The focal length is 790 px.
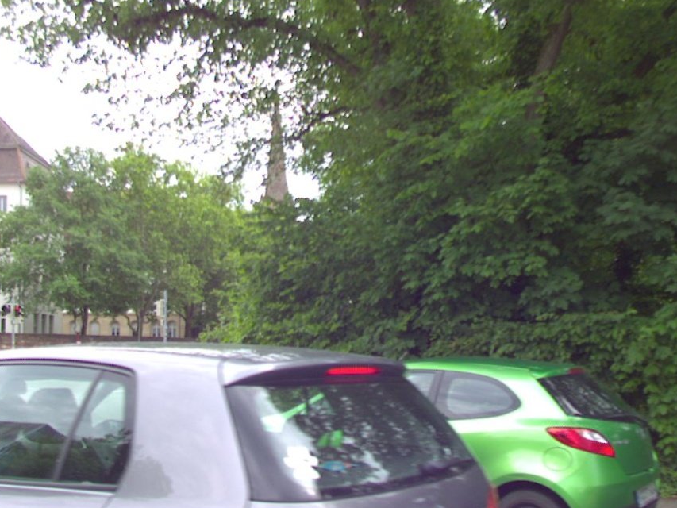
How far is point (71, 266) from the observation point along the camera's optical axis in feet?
182

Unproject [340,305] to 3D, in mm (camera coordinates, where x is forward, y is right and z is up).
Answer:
(13707, 4, -877)

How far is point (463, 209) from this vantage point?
9.65 metres

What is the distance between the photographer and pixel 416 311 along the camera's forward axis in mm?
10836

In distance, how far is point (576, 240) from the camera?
9944mm

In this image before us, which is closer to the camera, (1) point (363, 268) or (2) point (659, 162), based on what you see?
(2) point (659, 162)

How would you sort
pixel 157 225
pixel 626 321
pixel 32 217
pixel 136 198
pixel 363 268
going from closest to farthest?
pixel 626 321
pixel 363 268
pixel 32 217
pixel 136 198
pixel 157 225

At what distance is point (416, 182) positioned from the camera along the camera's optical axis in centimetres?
1050

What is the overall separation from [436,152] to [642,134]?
2.92 m

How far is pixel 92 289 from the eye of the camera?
189 ft

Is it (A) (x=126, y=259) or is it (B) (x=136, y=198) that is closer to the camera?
(A) (x=126, y=259)

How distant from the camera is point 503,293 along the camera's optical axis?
10114mm

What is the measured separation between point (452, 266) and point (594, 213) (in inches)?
69.7

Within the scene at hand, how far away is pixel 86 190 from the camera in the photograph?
57869mm

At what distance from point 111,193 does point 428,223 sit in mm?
54015

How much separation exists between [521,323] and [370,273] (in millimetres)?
2570

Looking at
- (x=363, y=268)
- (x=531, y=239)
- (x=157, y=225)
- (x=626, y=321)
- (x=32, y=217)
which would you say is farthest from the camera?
(x=157, y=225)

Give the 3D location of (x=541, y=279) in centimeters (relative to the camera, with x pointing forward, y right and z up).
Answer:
(1005, 242, -33)

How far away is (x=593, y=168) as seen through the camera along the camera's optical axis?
10.5m

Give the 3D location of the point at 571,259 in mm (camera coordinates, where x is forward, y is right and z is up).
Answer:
(10006, 2739, -98)

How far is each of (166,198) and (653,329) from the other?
5908 cm

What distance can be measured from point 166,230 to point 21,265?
13.4 metres

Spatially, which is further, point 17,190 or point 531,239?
point 17,190
